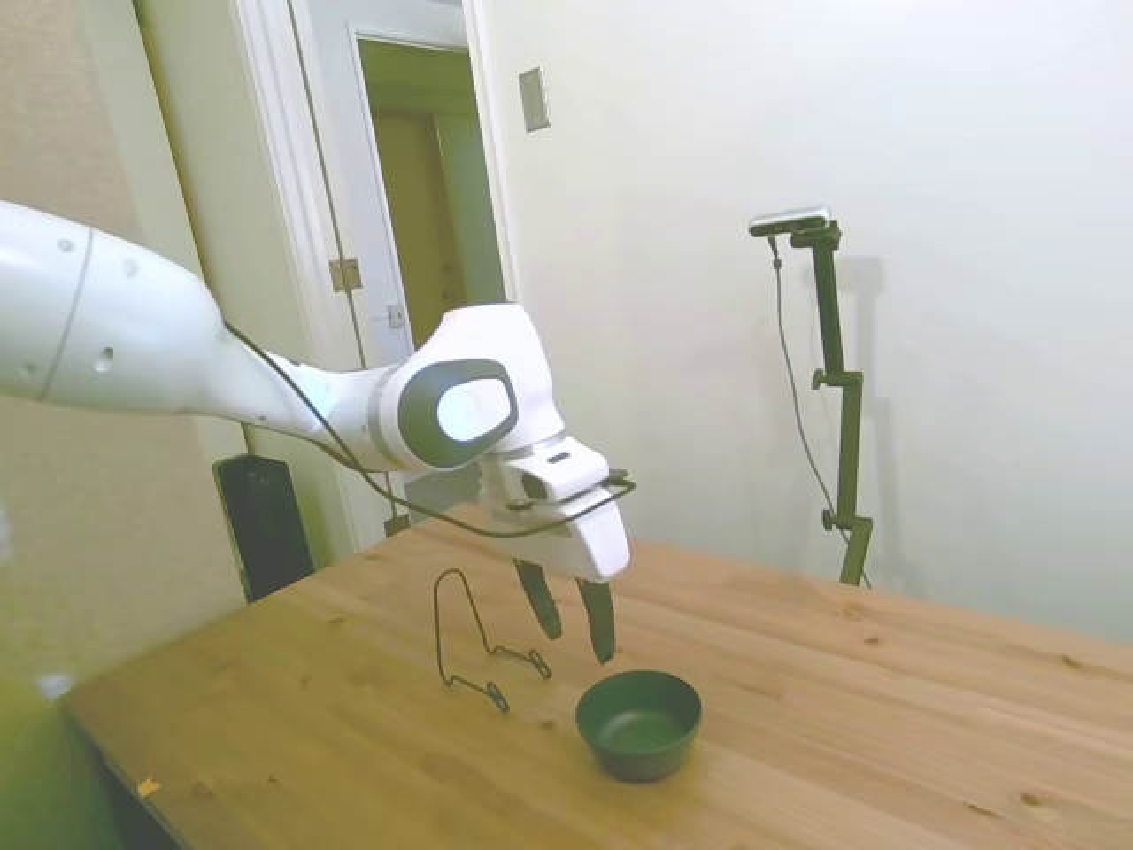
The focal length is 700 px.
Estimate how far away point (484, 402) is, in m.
0.569
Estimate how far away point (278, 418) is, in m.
0.582
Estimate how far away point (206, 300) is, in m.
0.450
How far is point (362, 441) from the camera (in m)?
0.597
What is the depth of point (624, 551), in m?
0.608
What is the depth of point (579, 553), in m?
0.613
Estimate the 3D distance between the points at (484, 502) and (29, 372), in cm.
42.0
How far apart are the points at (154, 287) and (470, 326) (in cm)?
24.4
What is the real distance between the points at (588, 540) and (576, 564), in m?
0.043
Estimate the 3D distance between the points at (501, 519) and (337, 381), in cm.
21.4
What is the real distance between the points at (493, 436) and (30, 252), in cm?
31.9
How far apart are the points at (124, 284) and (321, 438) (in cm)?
23.8
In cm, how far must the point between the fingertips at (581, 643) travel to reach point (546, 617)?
4.8
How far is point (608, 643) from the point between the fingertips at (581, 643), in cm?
5.1
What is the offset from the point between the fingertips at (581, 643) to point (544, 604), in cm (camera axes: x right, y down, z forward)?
-3.8, -3.3, 2.3
